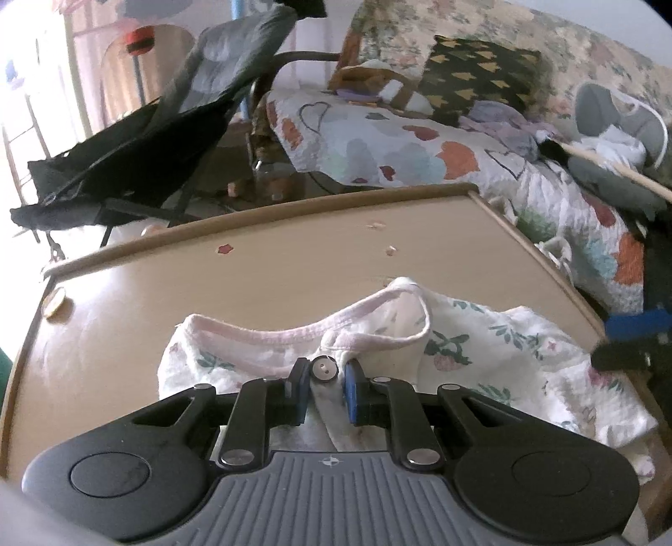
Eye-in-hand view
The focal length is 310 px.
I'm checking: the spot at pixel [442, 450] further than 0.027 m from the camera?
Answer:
Yes
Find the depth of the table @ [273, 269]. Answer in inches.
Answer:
9
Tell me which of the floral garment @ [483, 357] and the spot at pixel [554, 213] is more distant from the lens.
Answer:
spot at pixel [554, 213]
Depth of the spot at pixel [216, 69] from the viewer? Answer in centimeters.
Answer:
72
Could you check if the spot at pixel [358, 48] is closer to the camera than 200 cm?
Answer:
Yes
